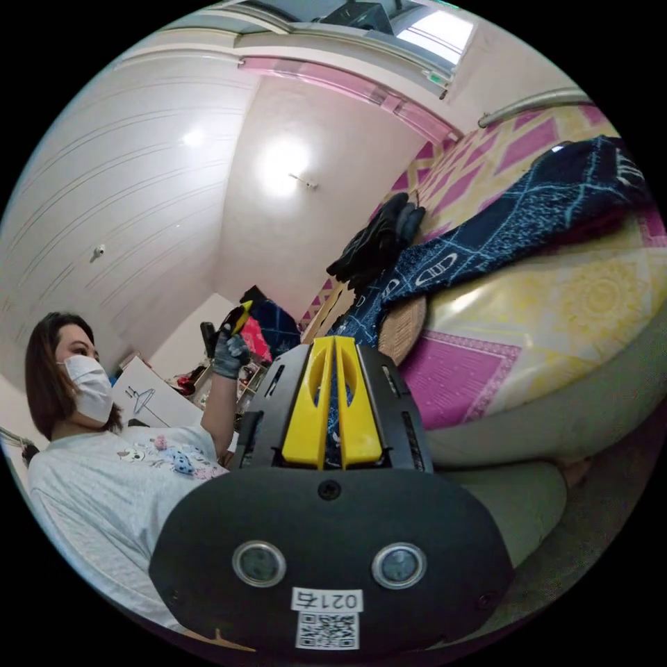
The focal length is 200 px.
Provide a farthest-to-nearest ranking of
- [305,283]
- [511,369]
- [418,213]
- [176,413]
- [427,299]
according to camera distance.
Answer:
[305,283] → [176,413] → [418,213] → [427,299] → [511,369]

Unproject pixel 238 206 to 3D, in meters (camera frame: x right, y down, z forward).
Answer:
(-1.386, -1.899, 2.269)

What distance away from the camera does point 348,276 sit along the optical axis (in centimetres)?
72.0

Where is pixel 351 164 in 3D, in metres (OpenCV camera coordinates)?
(0.172, -1.815, 1.577)

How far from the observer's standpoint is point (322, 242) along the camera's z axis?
2338mm

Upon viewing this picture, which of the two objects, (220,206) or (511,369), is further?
(220,206)

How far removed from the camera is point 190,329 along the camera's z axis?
3.140 meters

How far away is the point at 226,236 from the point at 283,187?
1352 mm

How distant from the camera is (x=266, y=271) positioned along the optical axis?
293.6 cm

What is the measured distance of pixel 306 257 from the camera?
2.568 meters

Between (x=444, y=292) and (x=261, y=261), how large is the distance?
309.6 centimetres

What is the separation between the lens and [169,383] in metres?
2.178

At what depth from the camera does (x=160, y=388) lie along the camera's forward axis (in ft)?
6.349

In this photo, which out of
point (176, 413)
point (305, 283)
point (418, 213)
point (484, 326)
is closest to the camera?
point (484, 326)

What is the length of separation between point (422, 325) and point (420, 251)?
0.858 ft

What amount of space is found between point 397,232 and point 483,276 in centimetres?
39.0

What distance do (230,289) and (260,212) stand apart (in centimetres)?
175.3

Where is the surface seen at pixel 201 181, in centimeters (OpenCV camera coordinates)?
(-173.0, -203.8, 171.0)

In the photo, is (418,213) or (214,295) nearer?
(418,213)

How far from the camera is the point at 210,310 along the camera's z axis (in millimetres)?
3470

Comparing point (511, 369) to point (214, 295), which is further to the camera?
point (214, 295)

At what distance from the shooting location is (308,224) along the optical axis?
2.221 metres

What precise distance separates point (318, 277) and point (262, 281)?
3.423 feet
